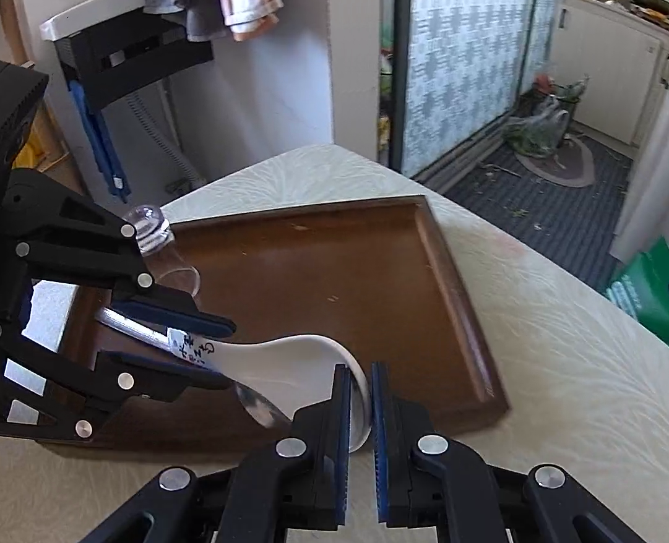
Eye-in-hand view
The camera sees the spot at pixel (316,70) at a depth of 59.4 centimeters.
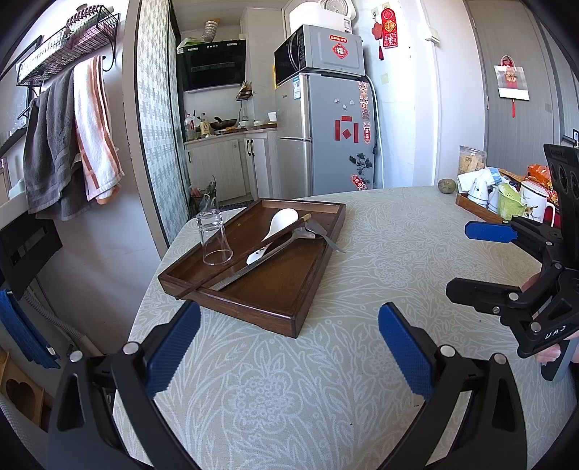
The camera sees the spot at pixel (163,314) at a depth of 21.8 centimeters.
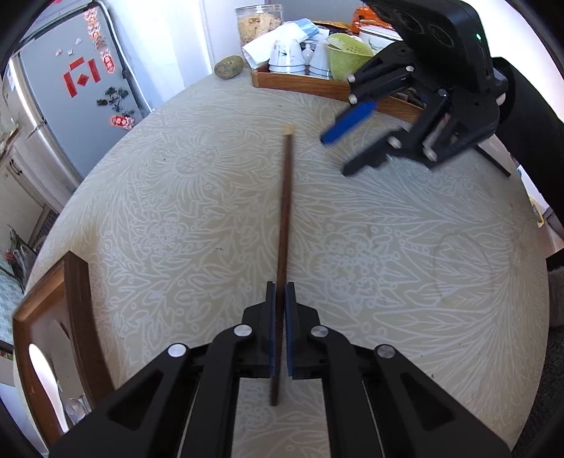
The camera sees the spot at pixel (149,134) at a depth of 24.5 centimeters.
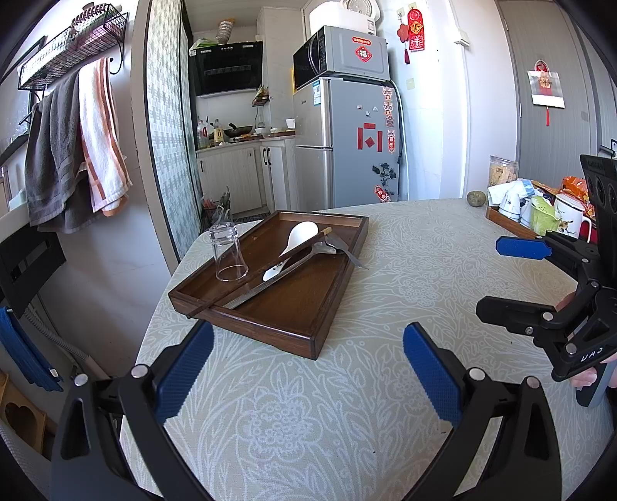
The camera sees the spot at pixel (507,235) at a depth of 36.8 centimeters.
